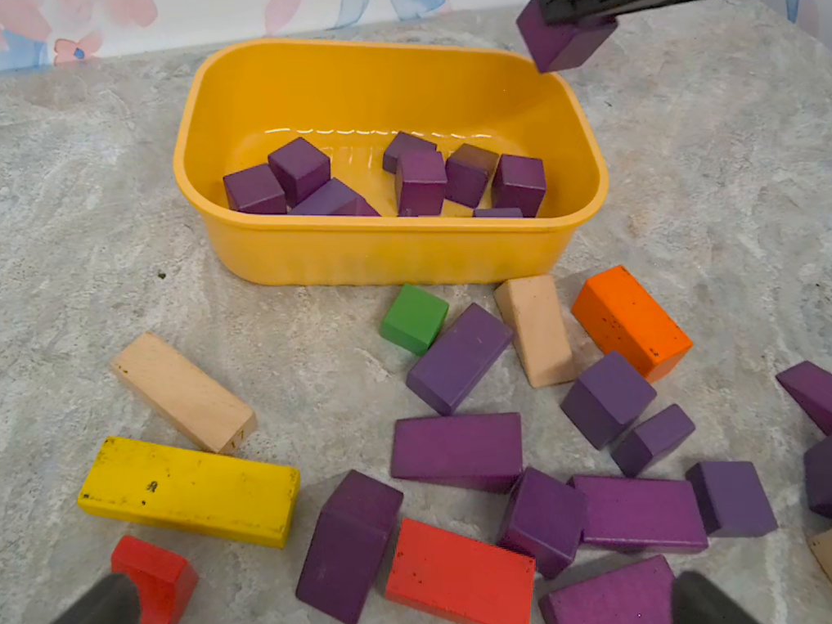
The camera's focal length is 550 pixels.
<question>Figure out the distance from the fingertips to the red block. Tell me briefly.</question>
<answer>The red block is 15.2 centimeters away.</answer>
